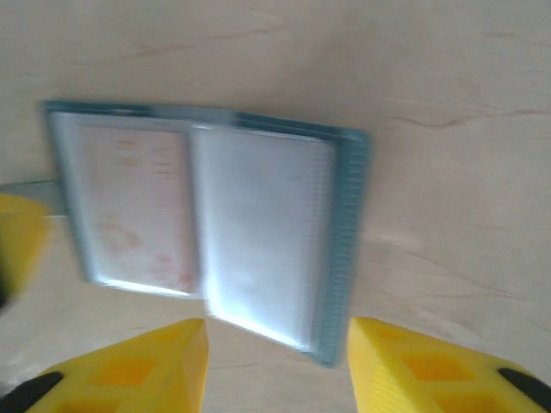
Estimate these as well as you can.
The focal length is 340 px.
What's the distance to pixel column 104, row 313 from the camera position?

21 centimeters.

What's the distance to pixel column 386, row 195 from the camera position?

15 centimeters.

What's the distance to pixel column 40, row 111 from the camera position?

16 centimeters.

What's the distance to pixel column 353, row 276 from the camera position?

17 centimeters.

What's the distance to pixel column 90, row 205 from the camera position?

17 centimeters.

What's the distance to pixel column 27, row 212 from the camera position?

13 centimeters.

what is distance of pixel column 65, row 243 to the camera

20 centimeters.

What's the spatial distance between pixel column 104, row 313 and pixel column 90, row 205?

8 centimeters.

